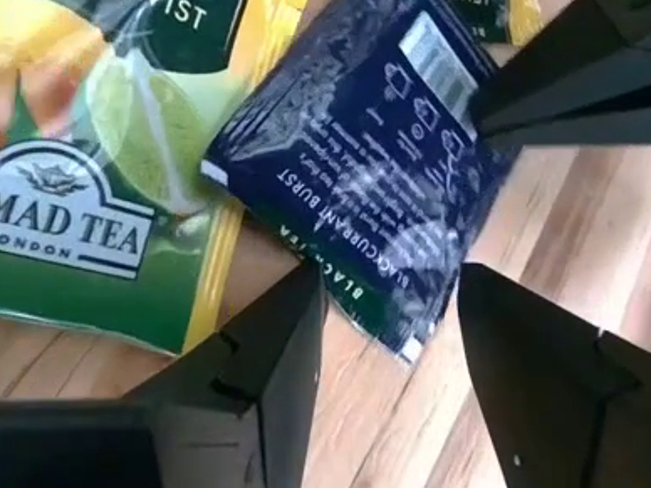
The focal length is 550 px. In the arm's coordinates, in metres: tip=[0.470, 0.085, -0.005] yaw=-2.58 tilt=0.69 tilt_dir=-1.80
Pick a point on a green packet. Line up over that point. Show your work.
Green packet: at (4, 156)
Where the gripper would land: (398, 282)
Offset right in the picture ≈ -0.068 m
Offset up in the picture ≈ 0.019 m
Picture right, in the arm's axes = (cos(yaw), sin(yaw)) = (cos(-2.58), sin(-2.58)) = (-0.846, -0.533)
Picture up, in the arm's axes = (-sin(yaw), cos(yaw)) = (0.533, -0.846)
Move = offset right · picture right + offset up · picture up = -0.068 · (-0.846, -0.533) + 0.019 · (0.533, -0.846) = (0.068, 0.020) m
Target = tip + move = (0.470, 0.085) + (0.068, 0.020) = (0.538, 0.105) m
Distance to move = √(0.068² + 0.020²) = 0.071 m
Lined up before the move (within 0.02 m)? 0.071 ≥ 0.02, so no
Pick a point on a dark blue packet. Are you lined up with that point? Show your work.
Dark blue packet: at (349, 156)
Where the gripper would land: (398, 282)
Offset right in the picture ≈ -0.016 m
Offset up in the picture ≈ 0.024 m
Picture right, in the arm's axes = (cos(yaw), sin(yaw)) = (cos(-2.58), sin(-2.58)) = (-0.846, -0.533)
Picture up, in the arm's axes = (-sin(yaw), cos(yaw)) = (0.533, -0.846)
Move = offset right · picture right + offset up · picture up = -0.016 · (-0.846, -0.533) + 0.024 · (0.533, -0.846) = (0.026, -0.012) m
Target = tip + move = (0.470, 0.085) + (0.026, -0.012) = (0.496, 0.073) m
Distance to move = √(0.026² + (-0.012)²) = 0.029 m
Lined up (within 0.02 m)? 0.029 ≥ 0.02, so no
